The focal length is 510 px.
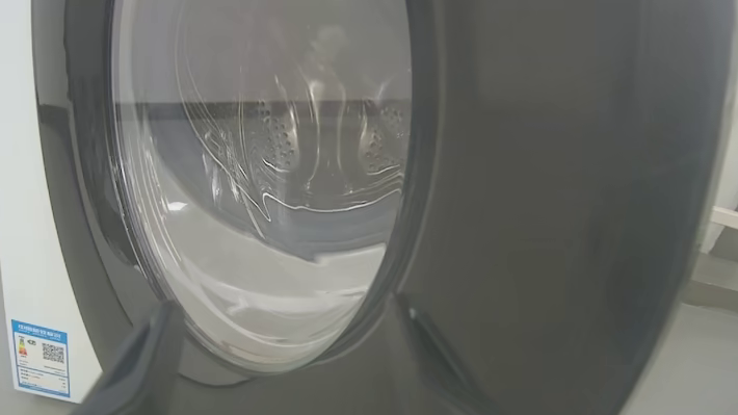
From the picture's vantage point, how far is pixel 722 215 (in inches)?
60.26

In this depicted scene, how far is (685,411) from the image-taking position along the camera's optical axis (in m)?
1.005

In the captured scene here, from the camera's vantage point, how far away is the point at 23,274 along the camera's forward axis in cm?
50.5

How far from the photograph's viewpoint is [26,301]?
0.517 metres

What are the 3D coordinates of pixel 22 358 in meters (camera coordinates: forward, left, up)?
(0.548, 0.415, -0.180)

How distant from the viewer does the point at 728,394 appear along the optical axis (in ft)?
3.610

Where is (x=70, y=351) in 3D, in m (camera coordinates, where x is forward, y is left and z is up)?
(0.547, 0.350, -0.168)

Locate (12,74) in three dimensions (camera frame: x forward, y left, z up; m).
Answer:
(0.426, 0.316, 0.121)

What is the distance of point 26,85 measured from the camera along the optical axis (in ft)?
1.406

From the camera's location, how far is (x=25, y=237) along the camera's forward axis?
1.602 feet

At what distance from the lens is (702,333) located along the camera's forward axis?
4.360ft

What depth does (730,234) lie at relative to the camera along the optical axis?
172.0 centimetres
